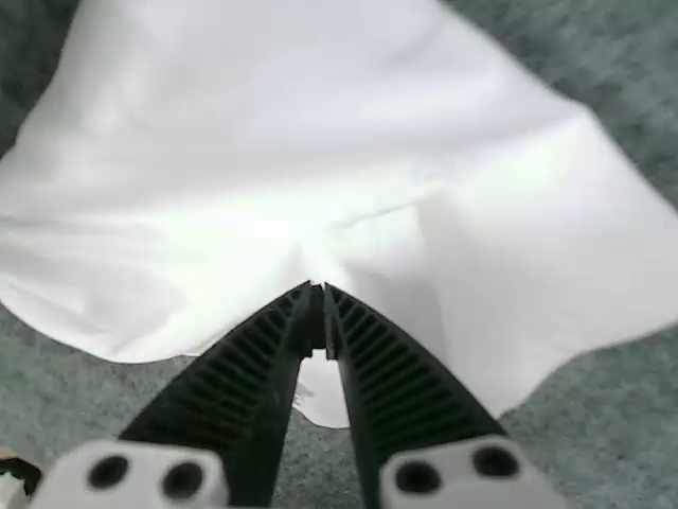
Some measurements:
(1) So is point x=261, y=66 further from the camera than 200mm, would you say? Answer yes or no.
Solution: no
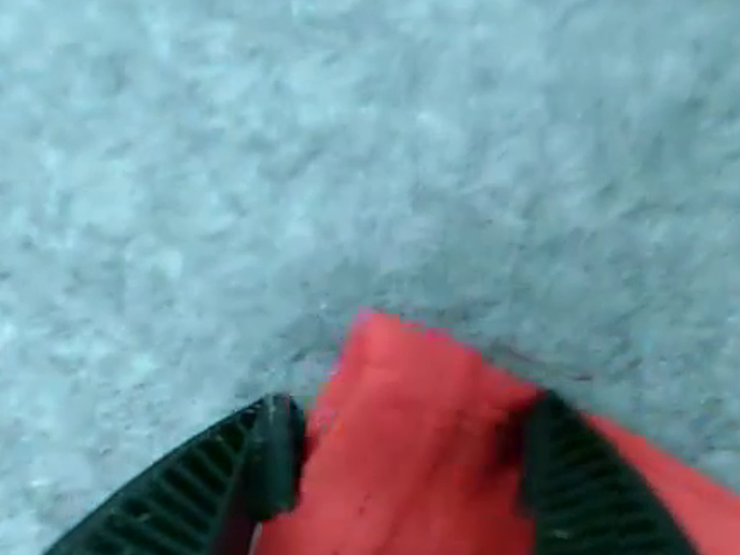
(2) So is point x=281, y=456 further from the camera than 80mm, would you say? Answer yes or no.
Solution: yes
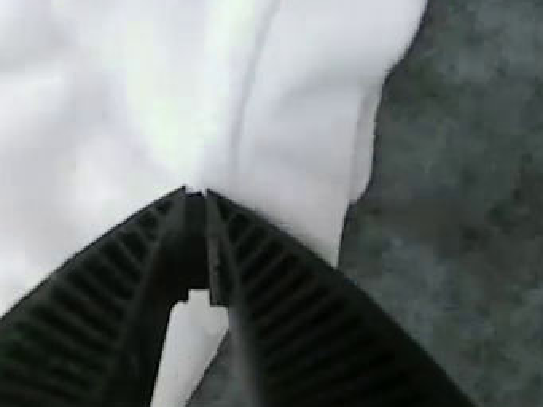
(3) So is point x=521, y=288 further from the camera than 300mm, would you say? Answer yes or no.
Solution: no
